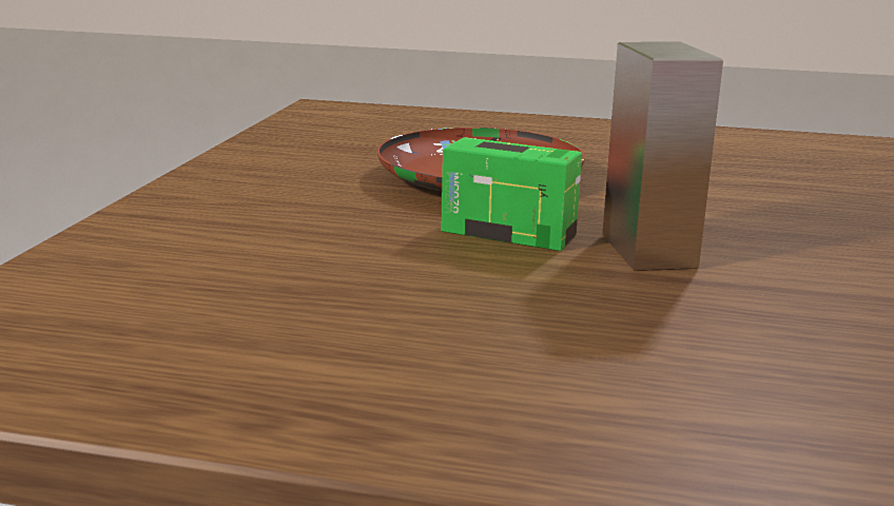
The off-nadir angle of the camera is 69 deg.
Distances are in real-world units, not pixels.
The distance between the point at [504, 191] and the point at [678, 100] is 4.1 inches.
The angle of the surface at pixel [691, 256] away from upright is 0 deg.
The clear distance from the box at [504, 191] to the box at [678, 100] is 0.6 inches.
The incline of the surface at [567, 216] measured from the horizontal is 90 deg.
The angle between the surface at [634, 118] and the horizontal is 90 deg.
